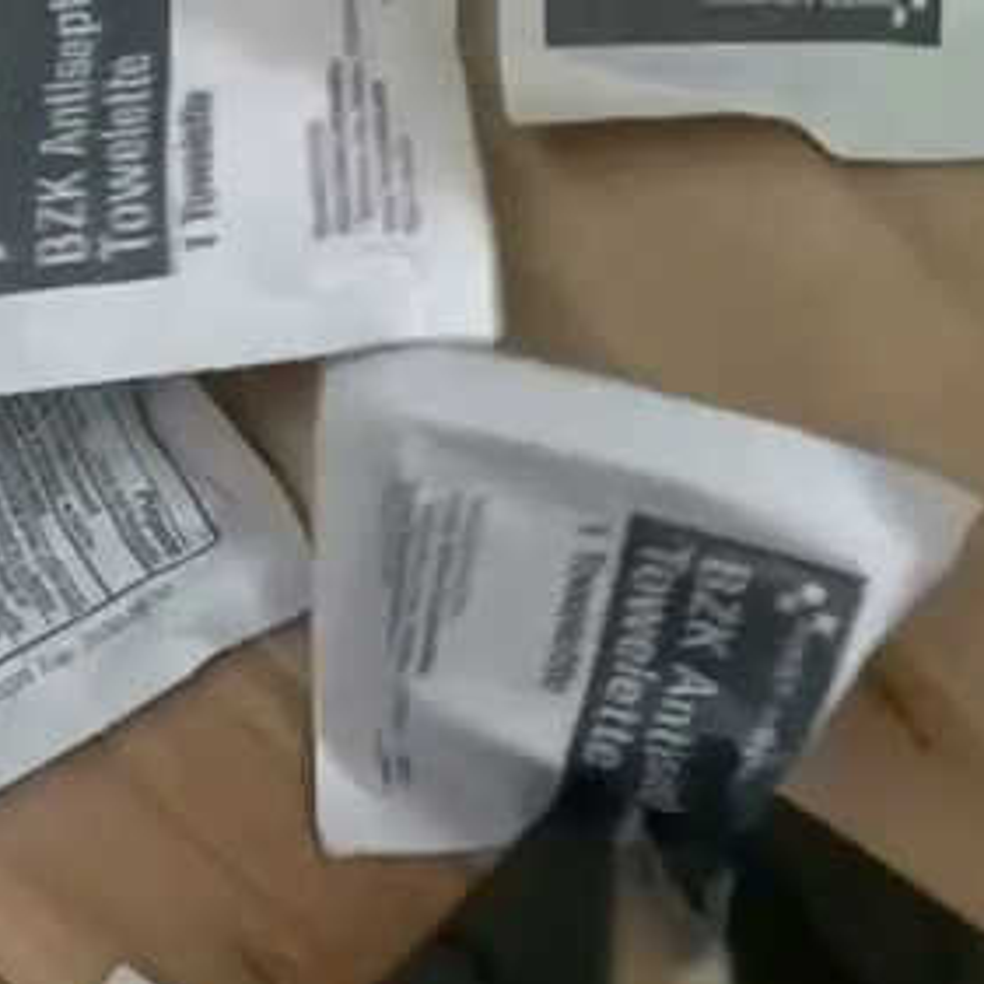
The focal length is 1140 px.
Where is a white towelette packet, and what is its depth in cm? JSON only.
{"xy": [625, 565], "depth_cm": 9.1}
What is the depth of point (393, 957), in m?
0.095
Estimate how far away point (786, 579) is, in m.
0.089
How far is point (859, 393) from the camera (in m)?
0.091
